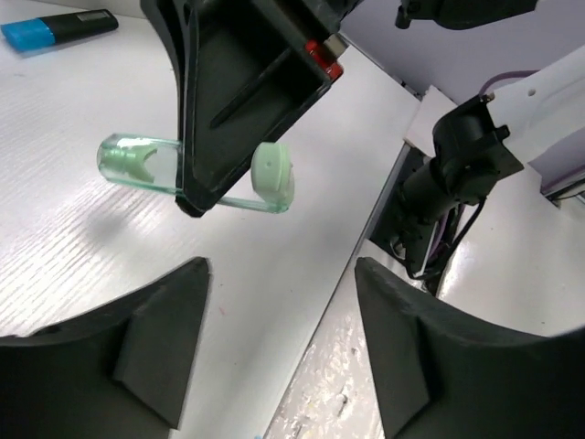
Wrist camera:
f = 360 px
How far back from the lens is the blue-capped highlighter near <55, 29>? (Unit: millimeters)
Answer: 331 mm
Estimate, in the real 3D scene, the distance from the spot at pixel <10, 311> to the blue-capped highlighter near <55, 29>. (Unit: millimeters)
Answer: 261 mm
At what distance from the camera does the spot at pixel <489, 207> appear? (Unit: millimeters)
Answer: 548 mm
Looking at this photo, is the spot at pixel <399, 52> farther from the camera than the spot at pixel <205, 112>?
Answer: yes
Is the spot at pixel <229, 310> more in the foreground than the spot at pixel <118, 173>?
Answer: no
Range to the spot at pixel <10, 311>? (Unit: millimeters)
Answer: 233 mm
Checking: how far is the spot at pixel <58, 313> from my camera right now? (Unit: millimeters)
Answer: 245 mm
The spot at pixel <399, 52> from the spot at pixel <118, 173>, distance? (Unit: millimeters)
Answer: 603 mm
